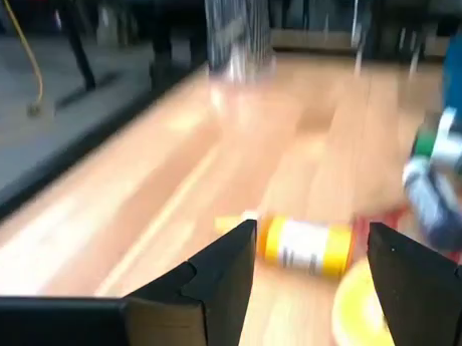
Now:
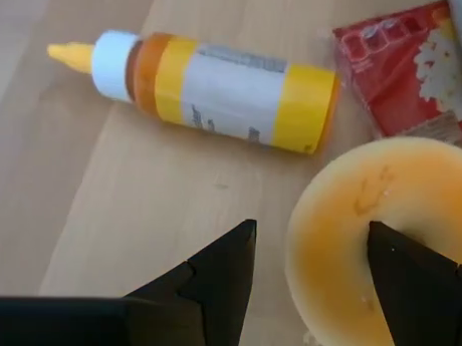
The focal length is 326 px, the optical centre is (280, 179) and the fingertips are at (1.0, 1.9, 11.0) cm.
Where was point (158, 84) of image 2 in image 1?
[268, 242]
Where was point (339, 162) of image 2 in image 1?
[355, 268]
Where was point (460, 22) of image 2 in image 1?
[414, 213]
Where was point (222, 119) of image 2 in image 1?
[297, 256]
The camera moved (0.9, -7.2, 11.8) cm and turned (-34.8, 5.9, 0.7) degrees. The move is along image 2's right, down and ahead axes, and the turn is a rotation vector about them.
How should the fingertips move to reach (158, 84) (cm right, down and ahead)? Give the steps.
In image 1: (268, 242)
Lens distortion: small
Corrected for the turn = (268, 242) rotated by (34.8, -5.9, -0.7) degrees = (230, 35)
Parallax in x = 230 - 158 = 72 px
Pixels from centre = 230 - 280 = -50 px
Depth = (focal length * move right - pixels from centre * move ahead) / parallax = (326 * 0.9 - (-50) * 11.8) / 72 = (293.4 - (-590)) / 72 = 883.4 / 72 = 12.3 cm
Right of the camera = (x - centre x) * depth / focal length = (158 - 280) * 12.3 / 326 = -4.6 cm
Down from the camera = (y - centre y) * depth / focal length = (84 - 179) * 12.3 / 326 = -3.6 cm
From the fingertips = (right, down, depth) - fingertips = (-4.6, -3.6, 12.3) - (1.0, 1.9, 11.0) = (-5.6, -5.5, 1.3) cm
Between the fingers? no
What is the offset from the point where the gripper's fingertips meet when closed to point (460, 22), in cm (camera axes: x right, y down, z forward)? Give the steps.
In image 1: (414, 213)
Lens distortion: small
Corrected for the turn = (414, 213) rotated by (34.8, -5.9, -0.7) degrees = (389, 0)
Parallax in x = 389 - 460 = -71 px
Pixels from centre = 389 - 280 = 109 px
Depth = (focal length * move right - pixels from centre * move ahead) / parallax = (326 * 0.9 - 109 * 11.8) / (-71) = (293.4 - 1286.2) / (-71) = -992.8 / (-71) = 14.0 cm
Right of the camera = (x - centre x) * depth / focal length = (460 - 280) * 14.0 / 326 = 7.7 cm
Down from the camera = (y - centre y) * depth / focal length = (22 - 179) * 14.0 / 326 = -6.7 cm
From the fingertips = (right, down, depth) - fingertips = (7.7, -6.7, 14.0) - (1.0, 1.9, 11.0) = (6.7, -8.6, 3.0) cm
Between the fingers? no
